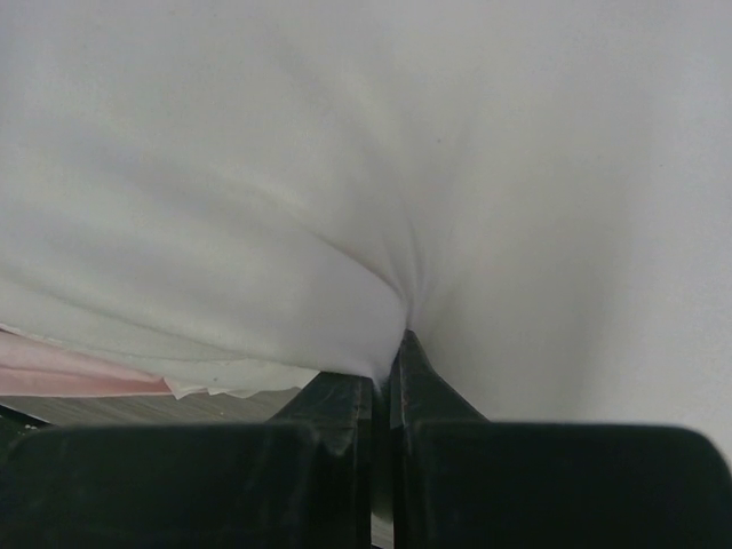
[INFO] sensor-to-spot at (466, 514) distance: 30 mm
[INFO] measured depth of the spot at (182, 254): 147 mm
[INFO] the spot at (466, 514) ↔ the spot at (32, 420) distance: 468 mm
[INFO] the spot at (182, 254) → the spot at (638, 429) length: 135 mm
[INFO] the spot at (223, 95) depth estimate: 164 mm
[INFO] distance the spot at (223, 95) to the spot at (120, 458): 151 mm
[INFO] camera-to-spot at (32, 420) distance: 400 mm
